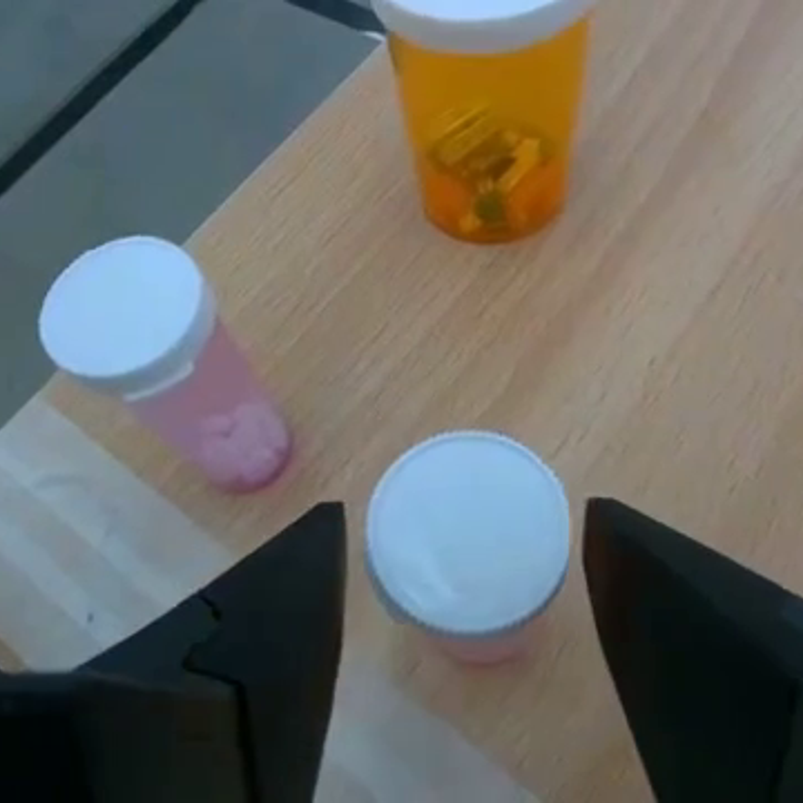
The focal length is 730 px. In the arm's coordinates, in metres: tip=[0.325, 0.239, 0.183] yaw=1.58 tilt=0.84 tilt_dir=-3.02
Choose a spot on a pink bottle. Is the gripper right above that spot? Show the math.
Pink bottle: pixel (163, 360)
Where the gripper would land: (464, 534)
Error right in the image ≈ -0.044 m
Error up in the image ≈ 0.023 m
Image right, in the arm's axes = (cos(yaw), sin(yaw)) = (cos(1.58), sin(1.58)) = (-0.009, 1.000)
Image up, in the arm's axes = (-sin(yaw), cos(yaw)) = (-1.000, -0.009)
Move = error right × image right + error up × image up = -0.044 × (-0.009, 1.000) + 0.023 × (-1.000, -0.009) = (-0.023, -0.044) m
Target = tip + move = (0.325, 0.239) + (-0.023, -0.044) = (0.302, 0.195) m
Distance to move = √((-0.023)² + (-0.044)²) = 0.050 m
Lined up (within 0.02 m)? 0.050 ≥ 0.02, so no
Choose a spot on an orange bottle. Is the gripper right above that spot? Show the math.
Orange bottle: pixel (491, 112)
Where the gripper would land: (464, 534)
Error right in the image ≈ 0.010 m
Error up in the image ≈ 0.088 m
Image right, in the arm's axes = (cos(yaw), sin(yaw)) = (cos(1.58), sin(1.58)) = (-0.009, 1.000)
Image up, in the arm's axes = (-sin(yaw), cos(yaw)) = (-1.000, -0.009)
Move = error right × image right + error up × image up = 0.010 × (-0.009, 1.000) + 0.088 × (-1.000, -0.009) = (-0.088, 0.009) m
Target = tip + move = (0.325, 0.239) + (-0.088, 0.009) = (0.237, 0.248) m
Distance to move = √((-0.088)² + 0.009²) = 0.088 m
Lined up (within 0.02 m)? 0.088 ≥ 0.02, so no
